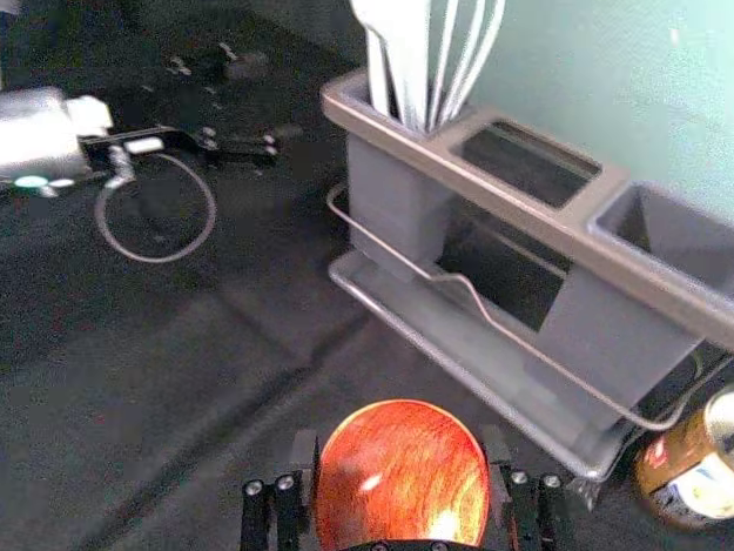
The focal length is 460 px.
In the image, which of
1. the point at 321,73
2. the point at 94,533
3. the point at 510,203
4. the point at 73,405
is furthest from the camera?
the point at 321,73

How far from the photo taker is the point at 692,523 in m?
0.250

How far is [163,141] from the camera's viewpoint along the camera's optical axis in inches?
12.75

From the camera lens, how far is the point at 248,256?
388 millimetres

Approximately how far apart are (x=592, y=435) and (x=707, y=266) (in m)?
0.131

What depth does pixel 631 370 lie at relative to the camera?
0.720 ft

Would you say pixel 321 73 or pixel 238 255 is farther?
pixel 321 73

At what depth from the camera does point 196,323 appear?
0.350 metres

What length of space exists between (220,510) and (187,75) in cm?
29.7

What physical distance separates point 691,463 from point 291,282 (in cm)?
27.9

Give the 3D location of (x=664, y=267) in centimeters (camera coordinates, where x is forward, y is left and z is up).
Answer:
(17.7, -11.4, 0.3)

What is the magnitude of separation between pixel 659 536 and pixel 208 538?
0.261m

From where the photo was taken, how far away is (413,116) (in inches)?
10.04

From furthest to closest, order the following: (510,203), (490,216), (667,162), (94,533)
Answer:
(667,162) → (490,216) → (94,533) → (510,203)

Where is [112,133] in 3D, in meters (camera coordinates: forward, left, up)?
(0.306, 0.170, 0.095)

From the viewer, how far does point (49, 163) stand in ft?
0.961

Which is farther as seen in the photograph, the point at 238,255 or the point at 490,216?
the point at 490,216

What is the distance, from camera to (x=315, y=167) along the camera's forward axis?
1.517ft

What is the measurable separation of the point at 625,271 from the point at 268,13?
0.772 metres

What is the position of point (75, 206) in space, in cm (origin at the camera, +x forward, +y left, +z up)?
(41.9, 26.6, 6.3)

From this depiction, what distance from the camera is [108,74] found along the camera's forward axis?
59.6 cm

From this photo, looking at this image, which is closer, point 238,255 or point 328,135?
point 238,255

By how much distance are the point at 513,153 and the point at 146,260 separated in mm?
275
